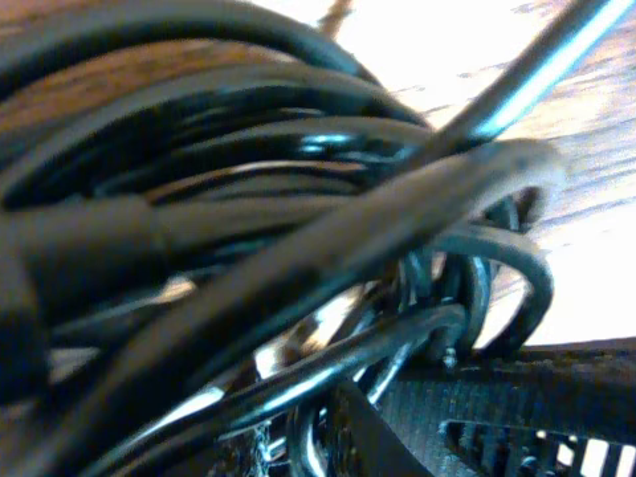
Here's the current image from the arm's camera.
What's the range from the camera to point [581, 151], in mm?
Somewhere near 103 mm.
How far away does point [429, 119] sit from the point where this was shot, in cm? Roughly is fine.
8 cm.
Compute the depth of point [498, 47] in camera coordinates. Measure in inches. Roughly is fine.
Roughly 3 in.
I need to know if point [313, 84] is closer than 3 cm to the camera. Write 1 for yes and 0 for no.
0
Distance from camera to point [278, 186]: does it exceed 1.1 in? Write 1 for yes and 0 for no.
1
